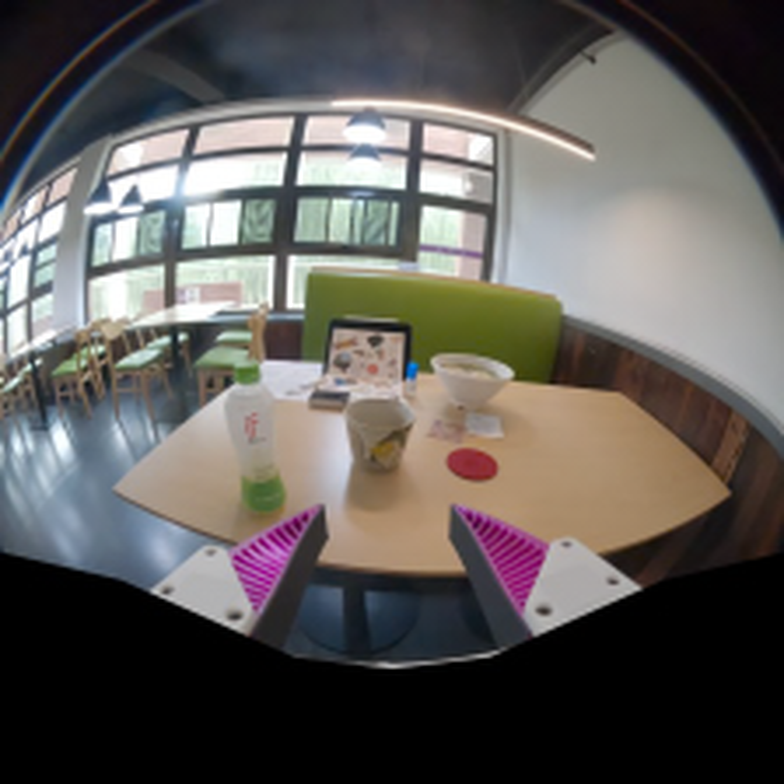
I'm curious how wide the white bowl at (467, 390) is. I'd put it at 15.2 cm.
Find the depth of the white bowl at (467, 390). Its depth is about 66.5 cm.
